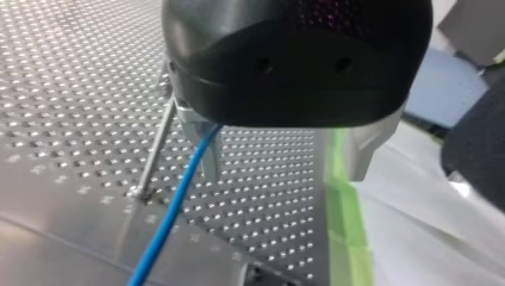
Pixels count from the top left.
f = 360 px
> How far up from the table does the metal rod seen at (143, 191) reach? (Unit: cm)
approximately 9.7 cm
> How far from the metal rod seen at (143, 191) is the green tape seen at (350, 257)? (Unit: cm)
approximately 22.3 cm
